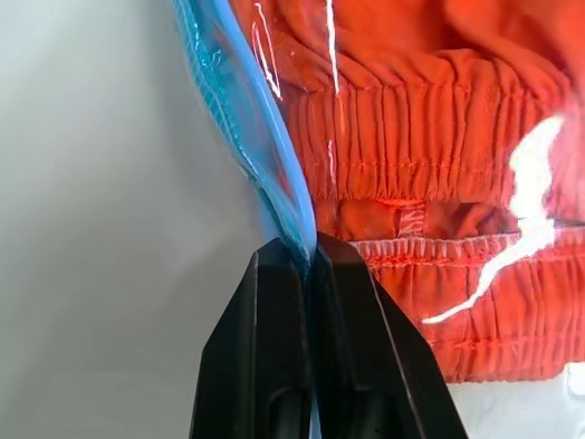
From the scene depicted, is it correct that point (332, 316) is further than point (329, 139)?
No

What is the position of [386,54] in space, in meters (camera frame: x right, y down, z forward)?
(0.023, -0.041, 0.109)

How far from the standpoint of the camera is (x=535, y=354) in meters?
0.11

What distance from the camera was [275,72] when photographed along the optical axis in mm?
104

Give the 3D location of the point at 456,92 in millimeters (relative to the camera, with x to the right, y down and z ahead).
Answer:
(40, -31, 109)

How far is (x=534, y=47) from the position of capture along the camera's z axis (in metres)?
0.12

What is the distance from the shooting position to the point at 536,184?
4.50 inches

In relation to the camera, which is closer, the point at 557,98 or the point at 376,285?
the point at 376,285

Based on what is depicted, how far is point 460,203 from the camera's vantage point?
0.11 m

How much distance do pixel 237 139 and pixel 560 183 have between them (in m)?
0.08

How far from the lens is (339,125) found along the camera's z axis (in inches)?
4.15

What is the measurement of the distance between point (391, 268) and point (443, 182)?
2.5 cm

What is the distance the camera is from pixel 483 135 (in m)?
0.11

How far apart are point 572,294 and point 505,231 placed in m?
0.02

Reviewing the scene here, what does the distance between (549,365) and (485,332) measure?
2.0cm

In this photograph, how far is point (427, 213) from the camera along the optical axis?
0.11 m

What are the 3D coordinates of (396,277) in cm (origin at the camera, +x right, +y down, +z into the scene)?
(2.5, 1.4, 10.7)

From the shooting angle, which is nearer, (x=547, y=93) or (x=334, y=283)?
(x=334, y=283)

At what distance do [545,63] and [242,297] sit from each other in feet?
0.33

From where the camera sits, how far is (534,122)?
0.371ft

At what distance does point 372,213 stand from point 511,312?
42mm
